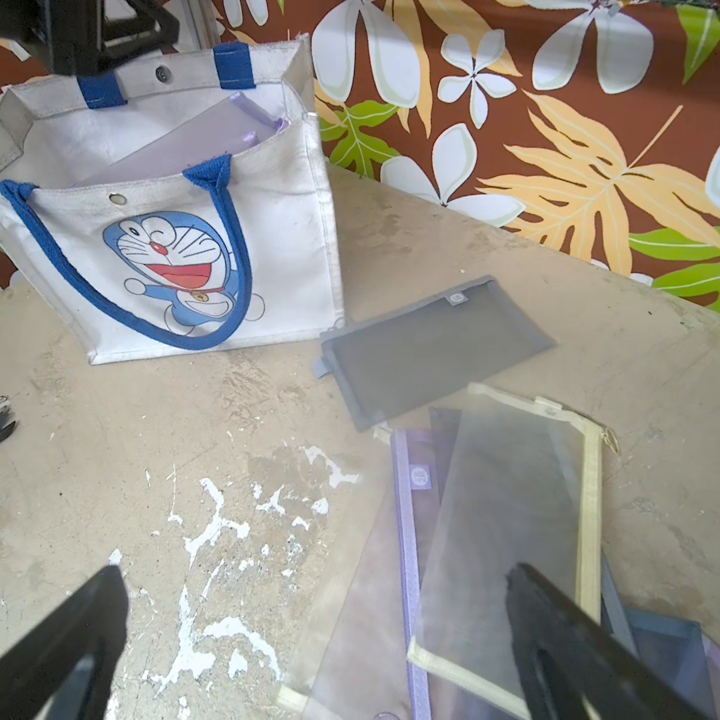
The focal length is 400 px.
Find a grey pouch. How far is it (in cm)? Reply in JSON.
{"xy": [431, 348], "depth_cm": 44.8}
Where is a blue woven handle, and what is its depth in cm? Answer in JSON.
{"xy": [239, 249], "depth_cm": 33.5}
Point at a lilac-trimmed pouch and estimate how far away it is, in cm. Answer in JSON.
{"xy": [410, 560], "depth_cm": 31.8}
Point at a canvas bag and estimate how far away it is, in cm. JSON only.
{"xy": [289, 249], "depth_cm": 39.0}
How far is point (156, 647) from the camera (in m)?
0.325
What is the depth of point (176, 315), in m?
0.471
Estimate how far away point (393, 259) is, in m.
0.542
